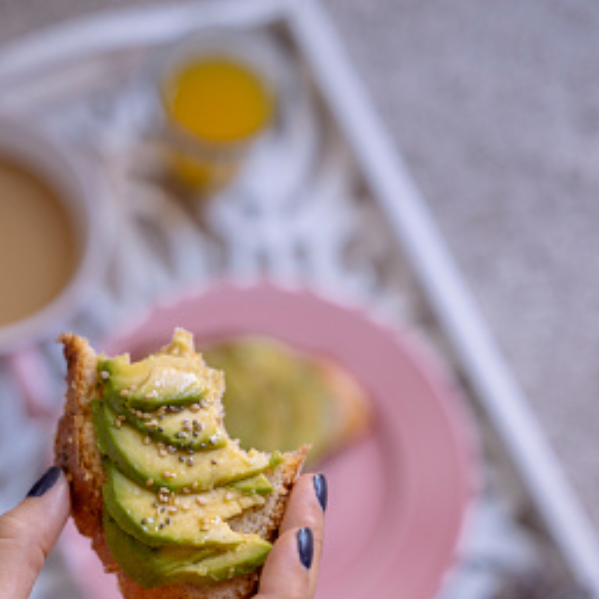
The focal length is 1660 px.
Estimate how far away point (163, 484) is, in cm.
51.7
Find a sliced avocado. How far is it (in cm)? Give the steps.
Pixel: (170, 465)
Edge pixels: (98, 439), (263, 470)
Span in the image = √((263 - 98)² + (470 - 439)²) = 168 px
Physical span ≈ 5.3 cm
Depth = focal length × physical span / span in the image = 1660 × 5.3 / 168 = 52.4 cm
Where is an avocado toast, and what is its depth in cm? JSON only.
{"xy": [168, 484], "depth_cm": 51.7}
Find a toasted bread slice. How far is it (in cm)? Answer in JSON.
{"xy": [89, 511], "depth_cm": 54.5}
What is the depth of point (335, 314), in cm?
73.8
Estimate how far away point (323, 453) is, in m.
0.727
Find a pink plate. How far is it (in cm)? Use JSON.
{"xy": [365, 479], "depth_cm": 73.9}
